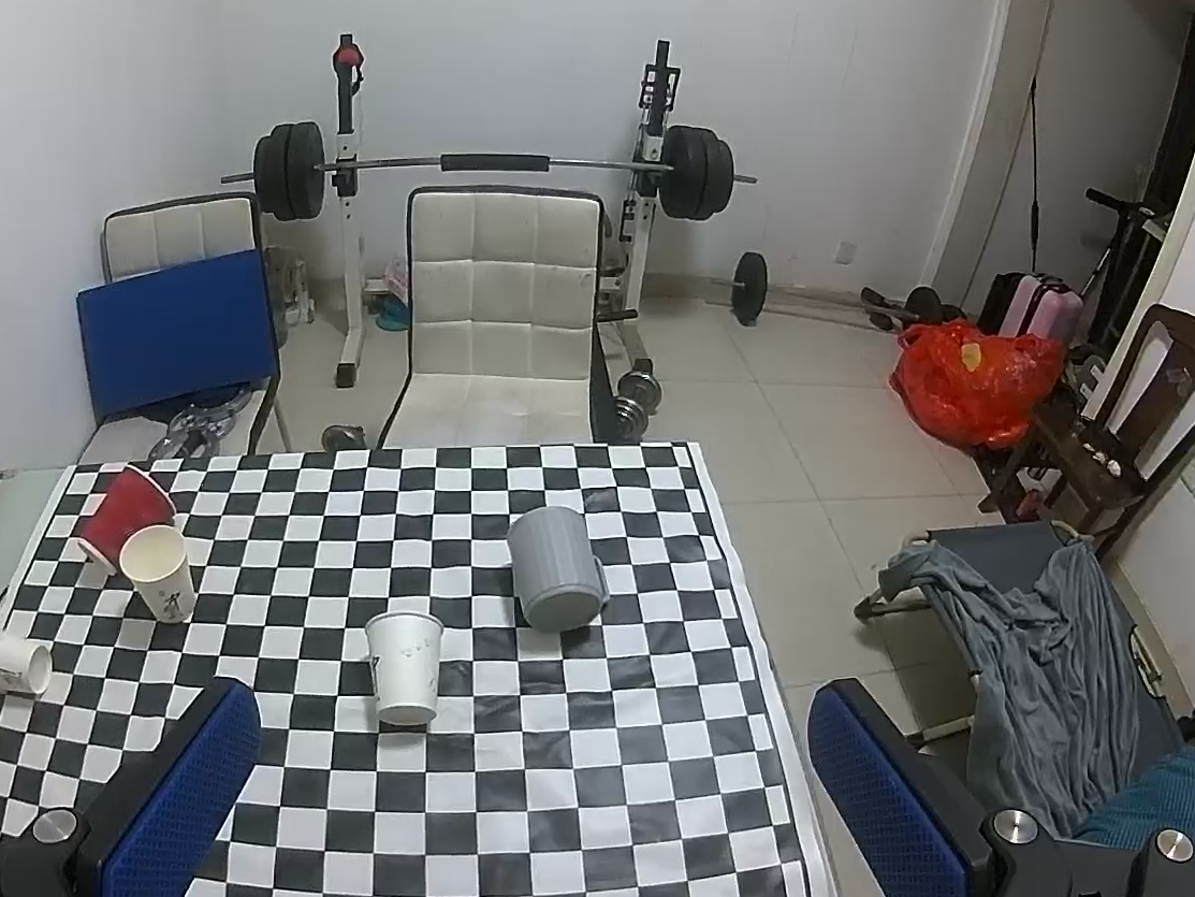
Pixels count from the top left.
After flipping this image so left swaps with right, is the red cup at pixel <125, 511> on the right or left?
right
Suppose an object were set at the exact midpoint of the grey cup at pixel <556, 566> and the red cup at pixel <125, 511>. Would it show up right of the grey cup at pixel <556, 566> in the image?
no
